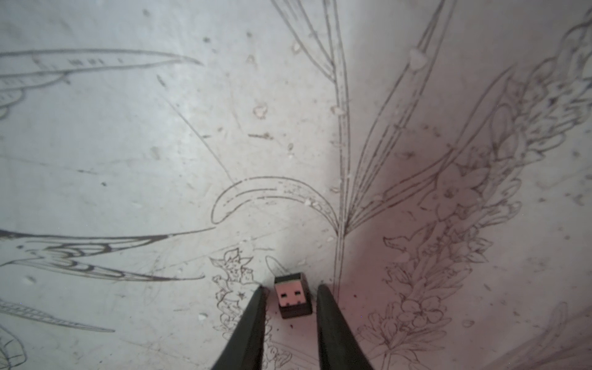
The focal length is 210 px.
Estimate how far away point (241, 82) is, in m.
0.06
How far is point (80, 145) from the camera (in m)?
0.07
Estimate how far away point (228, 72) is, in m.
0.06
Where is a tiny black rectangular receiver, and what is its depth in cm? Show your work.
Location: (293, 292)
Opposite edges: (278, 298), (309, 292)
Span in the image = sqrt((309 - 278)^2 + (298 - 292)^2) = 32 px
Physical span ≈ 1.4 cm
Distance from the camera = focal length * physical span / span in the image = 210 * 1.4 / 32 = 9.2 cm
